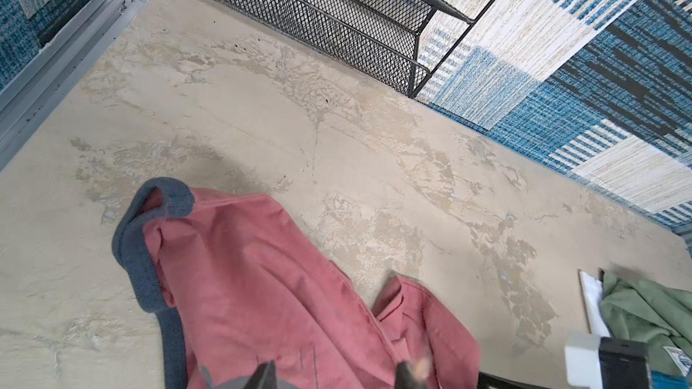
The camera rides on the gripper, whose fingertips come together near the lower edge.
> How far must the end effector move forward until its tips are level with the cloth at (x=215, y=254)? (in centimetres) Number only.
11.7
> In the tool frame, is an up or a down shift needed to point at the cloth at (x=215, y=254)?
down
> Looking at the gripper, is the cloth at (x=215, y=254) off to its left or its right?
left
